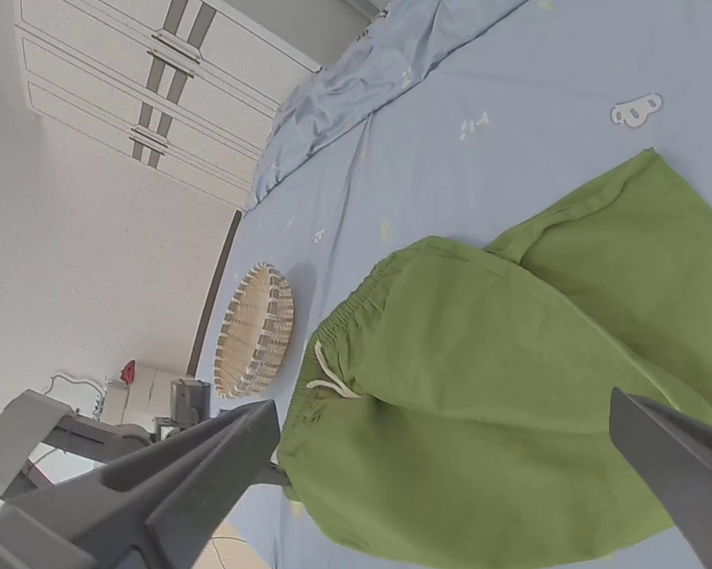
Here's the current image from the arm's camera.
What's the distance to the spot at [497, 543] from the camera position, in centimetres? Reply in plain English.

The spot at [497, 543] lies at roughly 24.5 centimetres from the camera.

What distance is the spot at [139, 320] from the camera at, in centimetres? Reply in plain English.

The spot at [139, 320] sits 311.0 centimetres from the camera.

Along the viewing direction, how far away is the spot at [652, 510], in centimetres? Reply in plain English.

Along the camera's viewing axis, the spot at [652, 510] is 16.3 centimetres out.

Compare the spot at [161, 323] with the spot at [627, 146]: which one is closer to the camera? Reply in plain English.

Of the spot at [627, 146] and the spot at [161, 323], the one nearer the lens is the spot at [627, 146].

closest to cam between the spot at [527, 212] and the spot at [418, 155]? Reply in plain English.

Between the spot at [418, 155] and the spot at [527, 212], the nearer to the camera turns out to be the spot at [527, 212].

